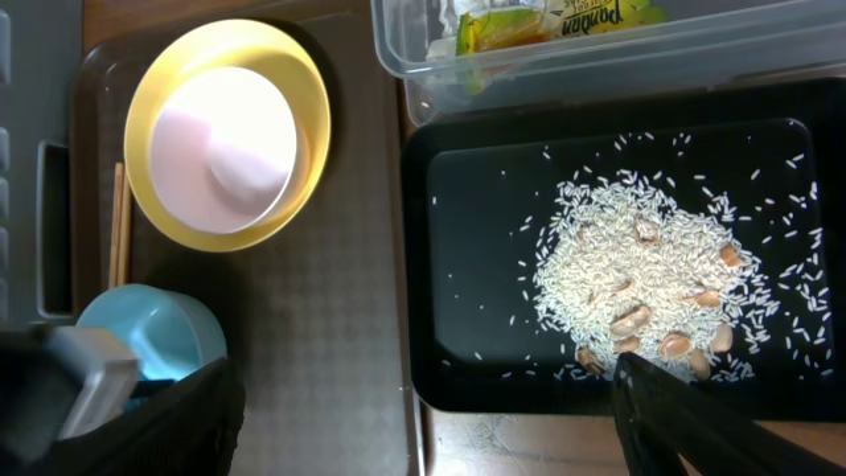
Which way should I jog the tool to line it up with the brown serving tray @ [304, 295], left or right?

Left

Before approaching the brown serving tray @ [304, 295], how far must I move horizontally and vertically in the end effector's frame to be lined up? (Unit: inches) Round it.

Left 4 in, down 4 in

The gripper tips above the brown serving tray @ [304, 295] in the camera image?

No

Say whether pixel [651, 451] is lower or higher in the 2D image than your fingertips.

Lower

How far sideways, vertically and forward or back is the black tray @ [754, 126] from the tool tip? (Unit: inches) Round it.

Right 8 in, up 1 in, forward 8 in

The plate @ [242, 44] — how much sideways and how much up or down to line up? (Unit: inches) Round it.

Left 6 in, up 3 in

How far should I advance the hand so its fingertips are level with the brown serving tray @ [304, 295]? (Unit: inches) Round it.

8 in

